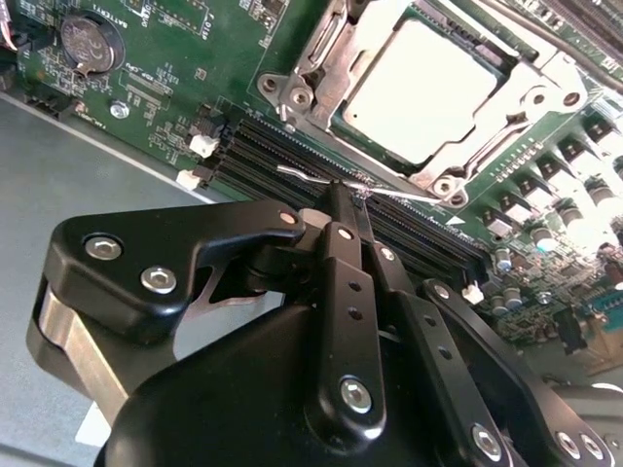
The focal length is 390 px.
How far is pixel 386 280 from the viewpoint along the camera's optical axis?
0.360 ft

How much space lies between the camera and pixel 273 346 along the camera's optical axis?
0.242 feet

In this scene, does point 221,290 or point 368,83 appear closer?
point 221,290

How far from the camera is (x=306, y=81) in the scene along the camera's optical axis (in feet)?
0.46

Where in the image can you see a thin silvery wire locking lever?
(297,175)

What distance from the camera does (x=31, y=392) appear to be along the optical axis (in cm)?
11.0

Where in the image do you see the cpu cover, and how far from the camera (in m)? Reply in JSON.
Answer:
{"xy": [321, 53], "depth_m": 0.132}

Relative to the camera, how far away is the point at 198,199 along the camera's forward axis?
7.26 inches

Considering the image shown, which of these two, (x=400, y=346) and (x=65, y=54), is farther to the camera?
(x=65, y=54)

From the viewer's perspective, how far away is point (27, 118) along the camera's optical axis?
0.16 meters

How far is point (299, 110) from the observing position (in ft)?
0.49

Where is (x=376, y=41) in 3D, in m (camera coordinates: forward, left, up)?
(0.126, -0.022, 0.063)

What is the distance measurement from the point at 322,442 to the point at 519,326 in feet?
0.68

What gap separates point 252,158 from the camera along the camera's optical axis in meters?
0.17

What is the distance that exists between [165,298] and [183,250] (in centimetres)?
1.5

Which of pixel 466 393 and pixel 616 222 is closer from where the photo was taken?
pixel 466 393

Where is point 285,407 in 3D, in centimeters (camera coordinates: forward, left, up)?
(6.4, 0.4, -2.9)

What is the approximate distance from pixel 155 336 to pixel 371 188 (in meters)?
0.12

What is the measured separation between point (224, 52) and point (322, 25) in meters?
0.04

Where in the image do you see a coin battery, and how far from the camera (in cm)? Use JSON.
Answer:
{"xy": [87, 41], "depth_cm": 14.3}
